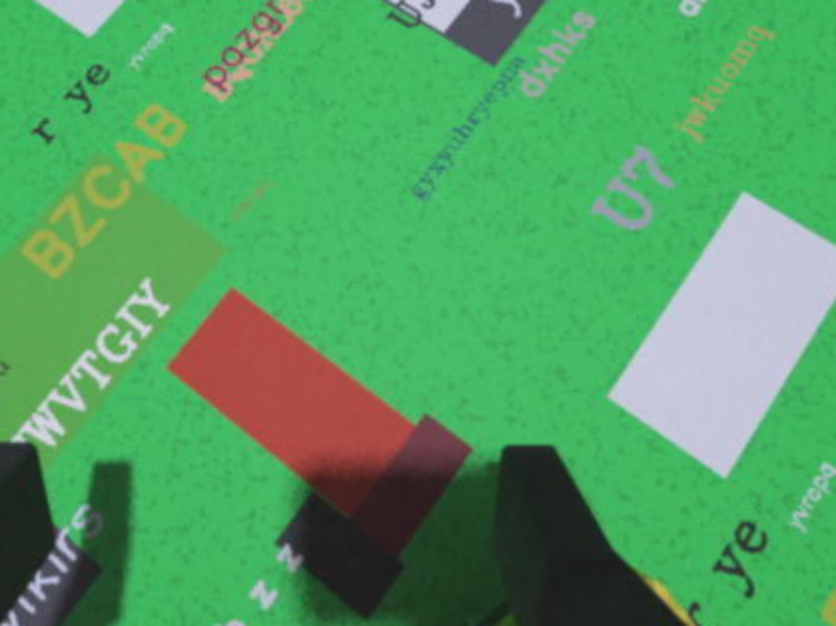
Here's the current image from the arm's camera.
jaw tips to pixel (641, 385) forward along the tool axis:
3.0 cm
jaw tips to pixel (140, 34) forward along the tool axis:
8.9 cm
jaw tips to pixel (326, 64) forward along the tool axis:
8.0 cm
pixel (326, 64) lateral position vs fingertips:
0.7 cm to the right
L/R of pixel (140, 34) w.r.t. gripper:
Left
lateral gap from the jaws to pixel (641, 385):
8.0 cm to the right
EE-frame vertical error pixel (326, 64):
7.7 cm up
